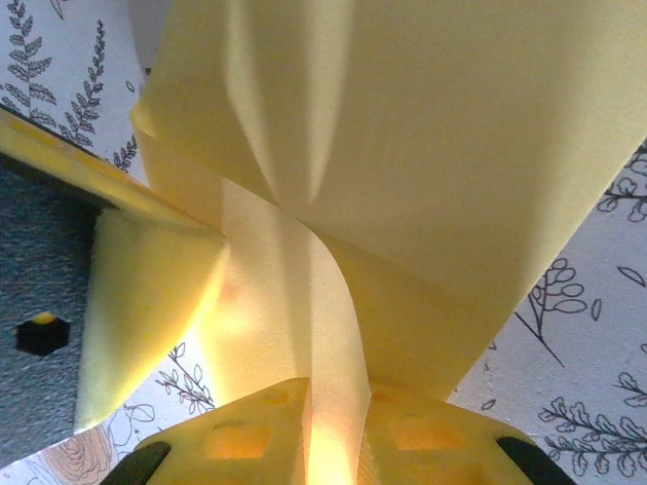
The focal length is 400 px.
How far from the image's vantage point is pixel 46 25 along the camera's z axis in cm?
11.0

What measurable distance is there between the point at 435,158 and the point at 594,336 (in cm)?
4.3

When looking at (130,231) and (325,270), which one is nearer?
(130,231)

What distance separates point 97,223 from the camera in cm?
5.3

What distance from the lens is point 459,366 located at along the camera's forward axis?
8.1 cm

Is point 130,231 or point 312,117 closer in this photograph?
point 130,231

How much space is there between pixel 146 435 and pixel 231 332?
0.052 metres

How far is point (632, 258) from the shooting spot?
0.219ft

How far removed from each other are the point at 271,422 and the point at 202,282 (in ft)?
0.096

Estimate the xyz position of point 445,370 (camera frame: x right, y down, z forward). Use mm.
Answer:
(25, 26, 82)

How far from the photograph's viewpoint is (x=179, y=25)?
93mm

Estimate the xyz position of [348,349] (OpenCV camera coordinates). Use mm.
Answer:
(6, 24, 89)

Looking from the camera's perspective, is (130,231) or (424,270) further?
(424,270)

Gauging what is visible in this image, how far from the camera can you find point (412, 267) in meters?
0.081

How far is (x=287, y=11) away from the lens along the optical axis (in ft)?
0.271

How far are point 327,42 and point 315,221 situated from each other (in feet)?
0.119

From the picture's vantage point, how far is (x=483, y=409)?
0.081 m

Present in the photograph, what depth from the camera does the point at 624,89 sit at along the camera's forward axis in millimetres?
63

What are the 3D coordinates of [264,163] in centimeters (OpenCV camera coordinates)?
(-1.3, -1.8, 9.0)

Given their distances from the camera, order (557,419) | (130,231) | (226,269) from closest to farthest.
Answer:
(130,231) → (557,419) → (226,269)

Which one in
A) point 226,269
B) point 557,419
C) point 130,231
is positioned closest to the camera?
point 130,231

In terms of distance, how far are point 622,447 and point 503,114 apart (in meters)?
0.064

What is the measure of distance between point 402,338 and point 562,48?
6.0 centimetres
